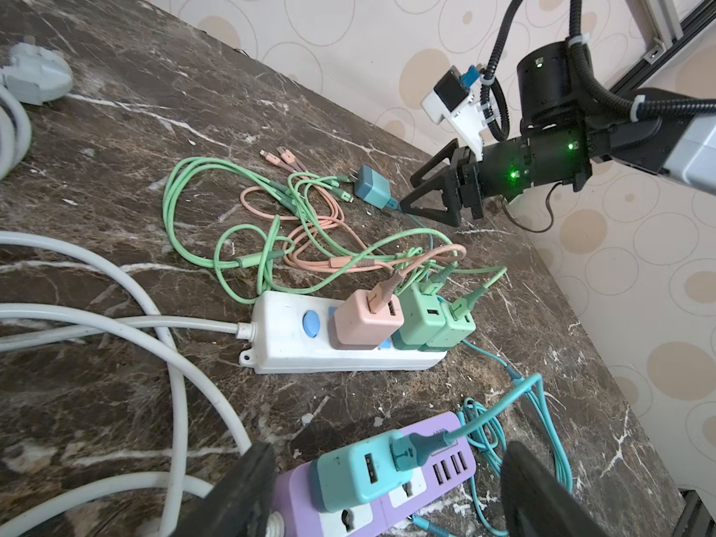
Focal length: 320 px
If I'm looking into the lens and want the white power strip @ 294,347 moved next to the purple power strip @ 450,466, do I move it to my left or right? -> left
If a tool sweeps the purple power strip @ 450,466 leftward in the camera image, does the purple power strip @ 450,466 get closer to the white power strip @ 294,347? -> yes
